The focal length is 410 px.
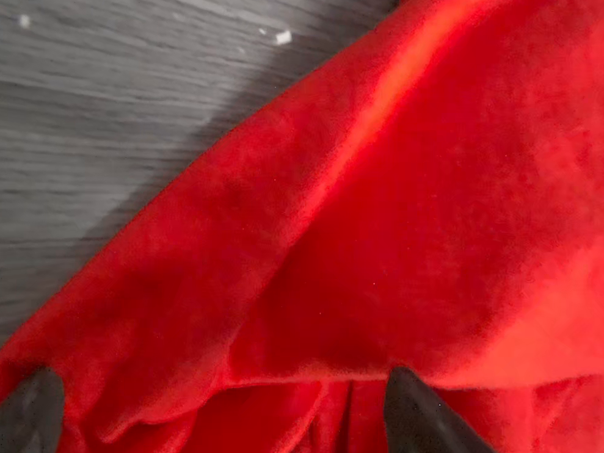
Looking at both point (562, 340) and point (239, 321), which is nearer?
point (239, 321)

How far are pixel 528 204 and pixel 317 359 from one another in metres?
0.067

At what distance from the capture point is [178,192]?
3.96 inches

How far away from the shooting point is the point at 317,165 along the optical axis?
4.26 inches

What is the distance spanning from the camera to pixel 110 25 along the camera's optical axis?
82 mm

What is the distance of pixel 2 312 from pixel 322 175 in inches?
3.20

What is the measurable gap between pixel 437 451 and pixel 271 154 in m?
0.066

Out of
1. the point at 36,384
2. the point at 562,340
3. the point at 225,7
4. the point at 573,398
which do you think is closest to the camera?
the point at 36,384

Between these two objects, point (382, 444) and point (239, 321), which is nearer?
point (239, 321)

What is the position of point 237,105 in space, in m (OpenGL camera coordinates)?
(-0.018, 0.032, -0.112)

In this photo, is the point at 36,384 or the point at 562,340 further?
the point at 562,340

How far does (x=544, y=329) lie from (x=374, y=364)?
0.157 feet

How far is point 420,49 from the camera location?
0.116m

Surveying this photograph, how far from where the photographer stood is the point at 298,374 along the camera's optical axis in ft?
0.382

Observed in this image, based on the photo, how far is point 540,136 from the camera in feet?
0.400

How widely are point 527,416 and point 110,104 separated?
15.2 centimetres

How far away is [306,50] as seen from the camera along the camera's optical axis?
125 mm

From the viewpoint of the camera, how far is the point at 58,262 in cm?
8.8

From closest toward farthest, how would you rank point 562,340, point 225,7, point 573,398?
point 225,7 → point 562,340 → point 573,398

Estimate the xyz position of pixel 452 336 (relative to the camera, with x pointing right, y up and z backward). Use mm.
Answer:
(37, -25, -122)

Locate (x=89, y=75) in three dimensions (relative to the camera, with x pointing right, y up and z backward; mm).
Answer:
(-48, 32, -82)

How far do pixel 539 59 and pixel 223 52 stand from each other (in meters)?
0.085

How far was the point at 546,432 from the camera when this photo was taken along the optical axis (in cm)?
16.9
